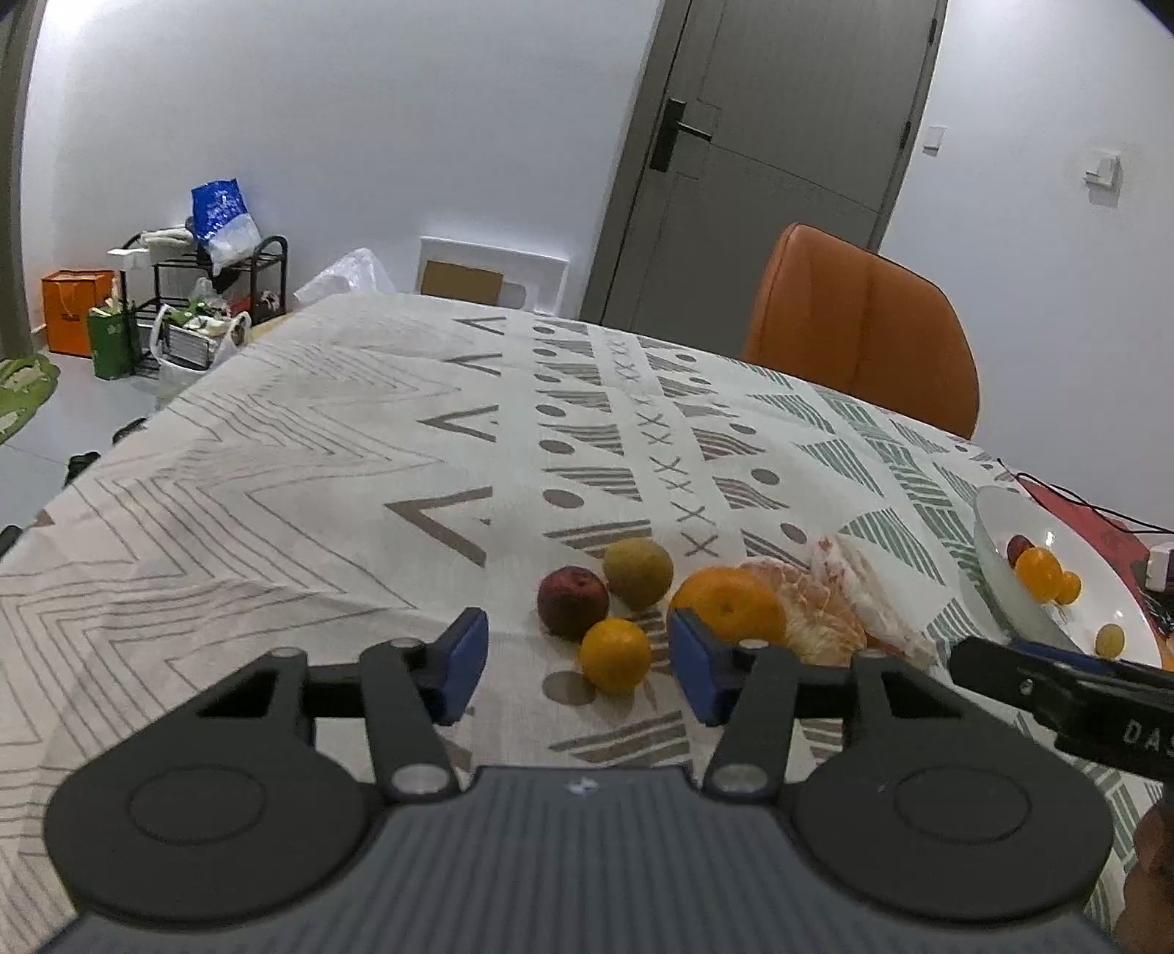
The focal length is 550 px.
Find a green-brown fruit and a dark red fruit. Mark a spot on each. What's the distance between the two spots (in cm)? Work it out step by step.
Green-brown fruit: pixel (639, 571), depth ≈ 20.3 cm
Dark red fruit: pixel (572, 602), depth ≈ 18.5 cm
Difference in the image plane ≈ 2.6 cm
Depth difference = 20.3 - 18.5 = 1.8 cm
Straight-line distance = sqrt(difference in the image plane^2 + depth difference^2) = sqrt(2.6^2 + 1.8^2) = 3.2 cm
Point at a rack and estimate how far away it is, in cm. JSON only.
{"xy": [158, 284], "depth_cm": 145.7}
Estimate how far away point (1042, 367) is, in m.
0.841
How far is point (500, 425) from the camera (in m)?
0.292
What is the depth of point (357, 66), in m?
1.163
